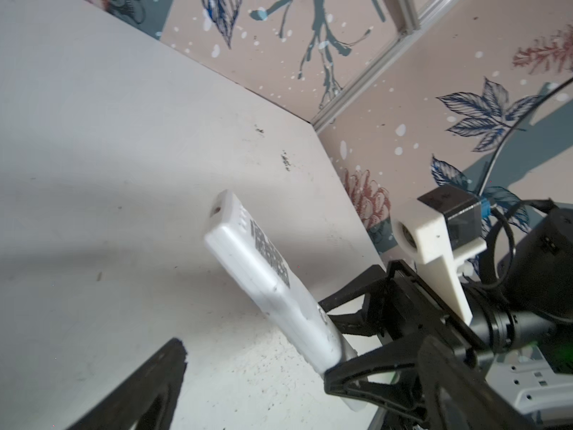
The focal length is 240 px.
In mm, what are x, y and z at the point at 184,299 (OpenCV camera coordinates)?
(-108, 85, 270)

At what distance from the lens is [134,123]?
1.102ft

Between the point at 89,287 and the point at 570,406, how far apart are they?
58.1 centimetres

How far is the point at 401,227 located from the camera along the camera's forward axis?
16.4 centimetres

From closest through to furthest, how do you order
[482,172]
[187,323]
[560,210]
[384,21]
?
[560,210], [187,323], [482,172], [384,21]

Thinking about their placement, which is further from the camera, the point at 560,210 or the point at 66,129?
the point at 66,129

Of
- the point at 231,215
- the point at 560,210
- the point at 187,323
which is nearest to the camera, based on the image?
the point at 231,215

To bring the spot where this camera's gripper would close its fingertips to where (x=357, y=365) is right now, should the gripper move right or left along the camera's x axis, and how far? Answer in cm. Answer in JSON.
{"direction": "right", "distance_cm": 4.2}

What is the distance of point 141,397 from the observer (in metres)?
0.070

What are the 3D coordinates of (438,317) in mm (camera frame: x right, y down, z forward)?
(109, 68, 166)

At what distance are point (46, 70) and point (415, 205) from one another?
408 millimetres

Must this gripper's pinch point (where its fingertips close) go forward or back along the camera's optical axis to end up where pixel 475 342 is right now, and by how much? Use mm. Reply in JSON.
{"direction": "forward", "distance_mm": 56}

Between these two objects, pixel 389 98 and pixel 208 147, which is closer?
pixel 208 147

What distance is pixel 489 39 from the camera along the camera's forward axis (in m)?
0.586

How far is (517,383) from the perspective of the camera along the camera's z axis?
0.333m

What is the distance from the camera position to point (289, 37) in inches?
24.16

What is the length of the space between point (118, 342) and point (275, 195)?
1.077 feet

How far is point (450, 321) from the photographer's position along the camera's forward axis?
0.167 metres

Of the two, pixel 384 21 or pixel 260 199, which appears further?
pixel 384 21

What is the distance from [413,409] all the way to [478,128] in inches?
27.42

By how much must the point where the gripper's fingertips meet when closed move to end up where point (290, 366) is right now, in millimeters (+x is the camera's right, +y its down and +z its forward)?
(2, 136, 226)

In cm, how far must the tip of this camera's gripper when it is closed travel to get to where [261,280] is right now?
3.9

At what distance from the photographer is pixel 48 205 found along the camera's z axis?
229 millimetres

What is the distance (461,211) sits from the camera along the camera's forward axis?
0.449 feet

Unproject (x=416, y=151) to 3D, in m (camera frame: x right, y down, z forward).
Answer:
(0.394, -0.179, 0.703)

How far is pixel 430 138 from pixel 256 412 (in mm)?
736

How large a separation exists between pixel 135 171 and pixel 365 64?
77.5 cm
